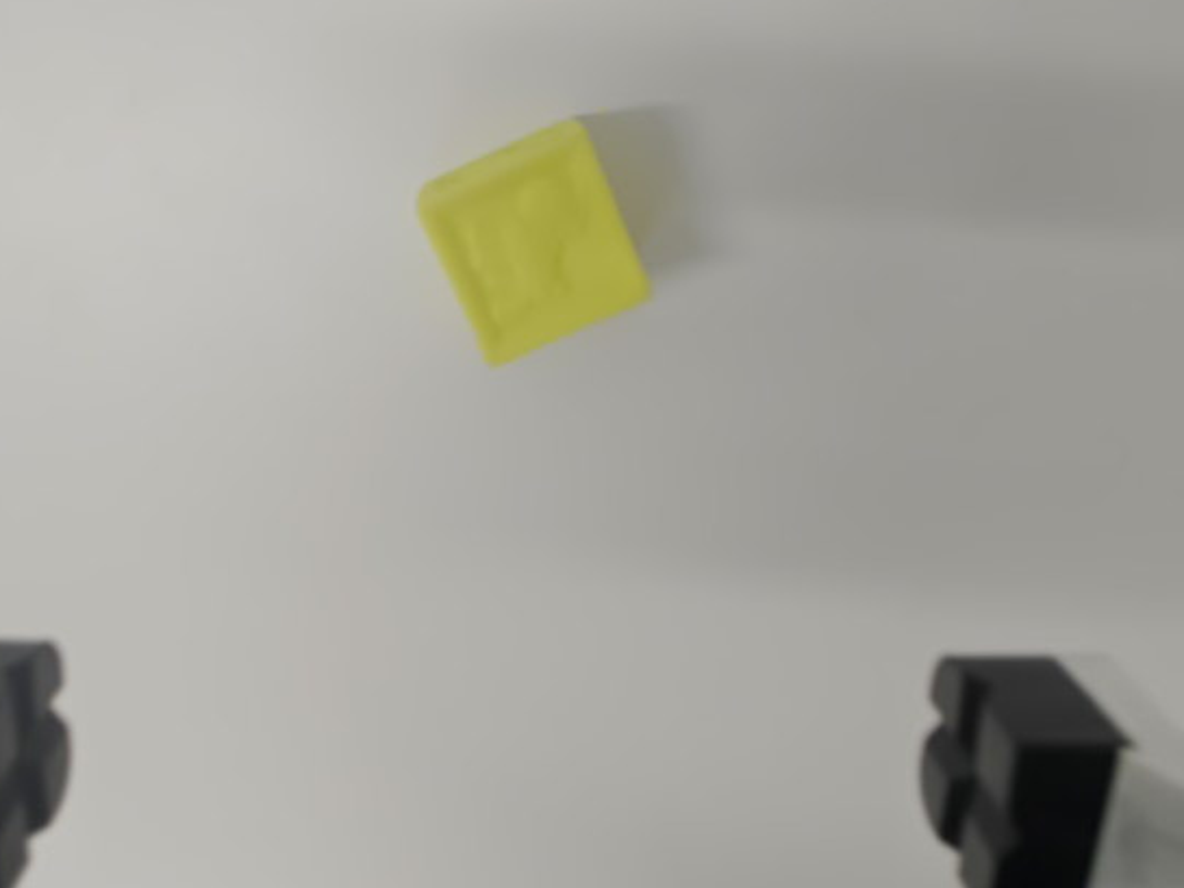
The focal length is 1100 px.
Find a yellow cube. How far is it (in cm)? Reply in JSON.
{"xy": [524, 226], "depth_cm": 31.6}
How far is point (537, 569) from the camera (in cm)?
40.0
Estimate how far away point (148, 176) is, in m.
0.364
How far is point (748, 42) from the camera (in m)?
0.350
